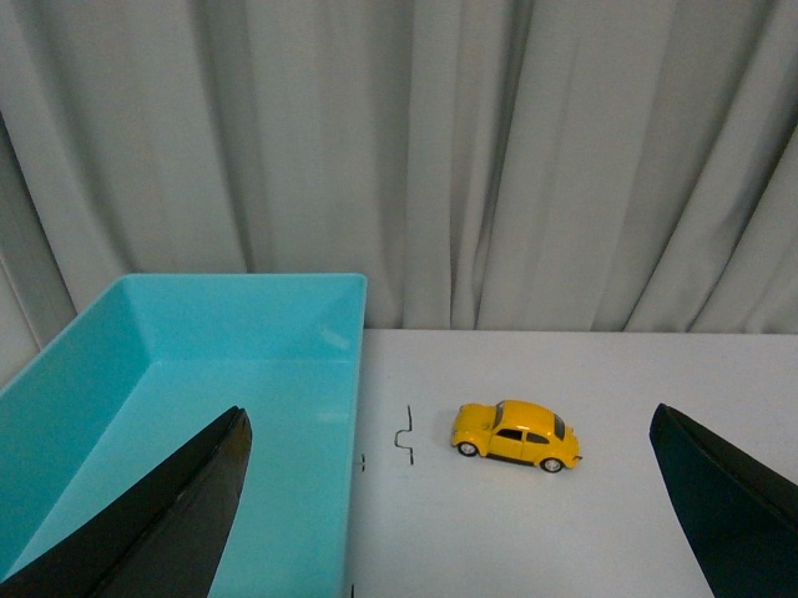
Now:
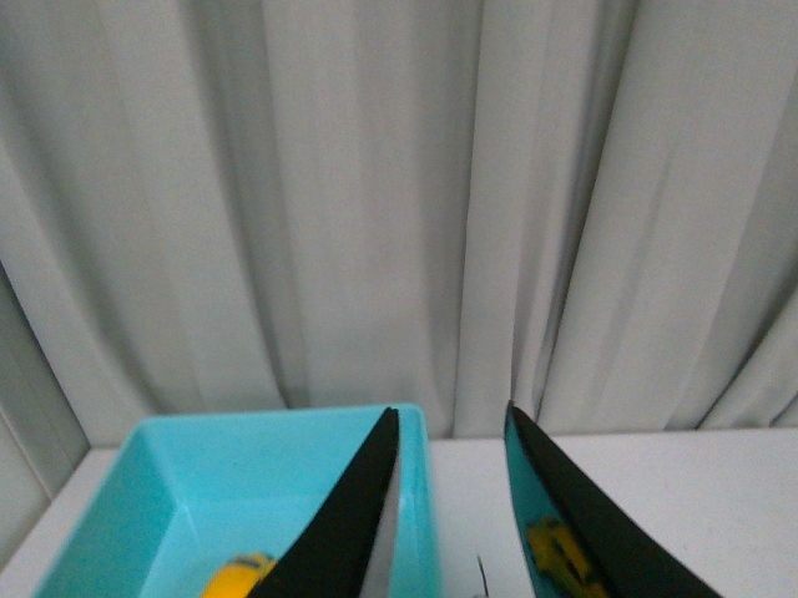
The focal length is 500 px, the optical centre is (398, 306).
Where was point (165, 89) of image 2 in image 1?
out of view
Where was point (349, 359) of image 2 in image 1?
[309, 239]
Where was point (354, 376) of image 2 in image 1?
[313, 258]
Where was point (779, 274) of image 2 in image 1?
[686, 180]
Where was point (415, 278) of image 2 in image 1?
[366, 163]
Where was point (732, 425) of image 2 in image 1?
[652, 328]
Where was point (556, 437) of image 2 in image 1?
[495, 331]
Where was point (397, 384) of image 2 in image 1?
[351, 267]
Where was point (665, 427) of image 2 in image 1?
[591, 327]
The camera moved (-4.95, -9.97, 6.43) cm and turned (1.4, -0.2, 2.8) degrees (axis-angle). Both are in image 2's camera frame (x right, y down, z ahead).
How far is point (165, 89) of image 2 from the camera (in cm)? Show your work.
Match in image 1: out of view, so can't triangulate
Estimated depth ~ 32.3 cm
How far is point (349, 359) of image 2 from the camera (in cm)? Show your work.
Match in image 1: (309, 239)
Lens distortion: small
Corrected for the turn = (309, 239) rotated by (-1.4, 0.2, -2.8) degrees = (308, 256)
Parallax in y = 256 - 359 = -103 px
Pixels from centre = 256 - 306 = -50 px
Depth = (focal length * move down - pixels from centre * move ahead) / parallax = (500 * (-9.97) - (-50) * 6.43) / (-103) = (-4985 - (-321.5)) / (-103) = -4663.5 / (-103) = 45.3 cm
